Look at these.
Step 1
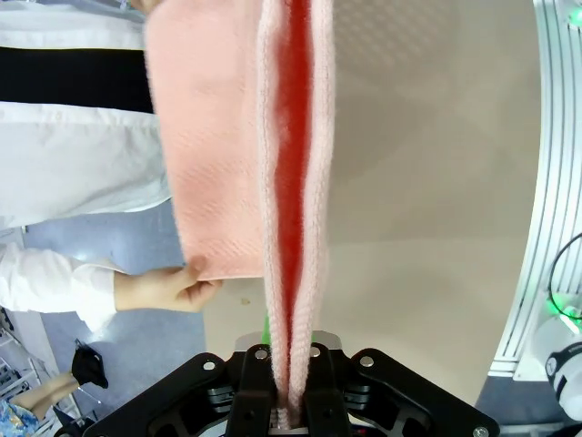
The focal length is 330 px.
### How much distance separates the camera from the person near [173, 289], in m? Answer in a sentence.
The person near [173, 289] appears at a camera distance of 0.418 m.

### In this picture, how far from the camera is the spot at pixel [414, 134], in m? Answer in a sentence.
Relative to the camera, the spot at pixel [414, 134] sits at a depth of 0.470 m.

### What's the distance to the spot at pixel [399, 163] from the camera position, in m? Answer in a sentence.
The spot at pixel [399, 163] sits 0.488 m from the camera.

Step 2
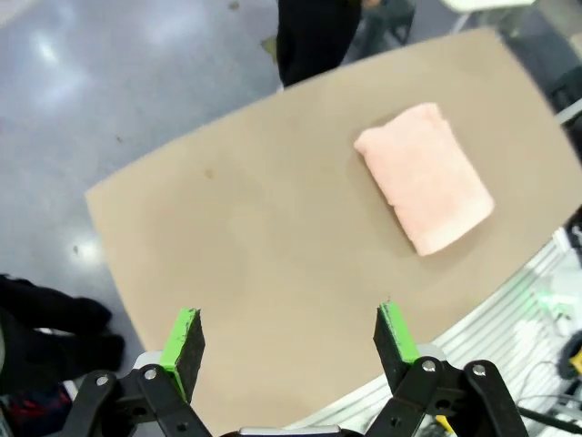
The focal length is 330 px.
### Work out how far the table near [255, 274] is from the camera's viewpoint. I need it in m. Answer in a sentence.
In camera coordinates, the table near [255, 274] has a depth of 0.590 m.

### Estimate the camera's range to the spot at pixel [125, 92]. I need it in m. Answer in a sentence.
The distance from the camera to the spot at pixel [125, 92] is 1.604 m.

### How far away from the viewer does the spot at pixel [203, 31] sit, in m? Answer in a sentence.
The spot at pixel [203, 31] lies at roughly 1.712 m from the camera.

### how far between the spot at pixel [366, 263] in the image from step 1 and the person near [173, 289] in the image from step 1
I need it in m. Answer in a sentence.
The 3D distance between the spot at pixel [366, 263] in the image from step 1 and the person near [173, 289] in the image from step 1 comes to 0.310 m.

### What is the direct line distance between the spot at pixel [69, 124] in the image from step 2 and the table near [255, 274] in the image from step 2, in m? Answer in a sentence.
The segment joining the spot at pixel [69, 124] in the image from step 2 and the table near [255, 274] in the image from step 2 has a length of 1.684 m.

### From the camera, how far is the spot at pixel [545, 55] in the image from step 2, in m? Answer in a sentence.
From the lens, the spot at pixel [545, 55] in the image from step 2 is about 1.917 m away.

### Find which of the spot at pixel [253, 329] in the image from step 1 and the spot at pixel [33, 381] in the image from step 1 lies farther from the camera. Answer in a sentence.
As for the spot at pixel [253, 329] in the image from step 1 and the spot at pixel [33, 381] in the image from step 1, the farther away is the spot at pixel [33, 381] in the image from step 1.

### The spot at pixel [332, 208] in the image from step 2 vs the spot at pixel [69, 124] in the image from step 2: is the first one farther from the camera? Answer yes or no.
no

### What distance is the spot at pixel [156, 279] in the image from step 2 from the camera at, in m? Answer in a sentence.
Looking through the camera, the spot at pixel [156, 279] in the image from step 2 is about 0.576 m away.

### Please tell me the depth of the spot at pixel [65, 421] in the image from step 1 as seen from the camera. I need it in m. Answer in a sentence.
The spot at pixel [65, 421] in the image from step 1 is at a depth of 2.290 m.

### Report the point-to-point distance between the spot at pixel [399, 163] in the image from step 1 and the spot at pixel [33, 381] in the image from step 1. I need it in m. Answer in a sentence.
A straight line from the spot at pixel [399, 163] in the image from step 1 to the spot at pixel [33, 381] in the image from step 1 would be 4.668 m long.

